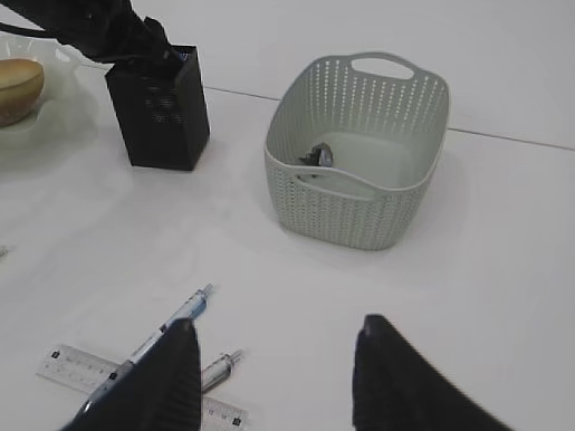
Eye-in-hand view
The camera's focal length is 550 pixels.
(1) gripper pushed 30 inches where it points... still short of the grey pen located at (x=195, y=305)? Return a boolean.
Solution: False
(2) What left-right shift would put the TCP in line with the grey pen located at (x=195, y=305) (inches)?
Solution: 2.4 inches to the left
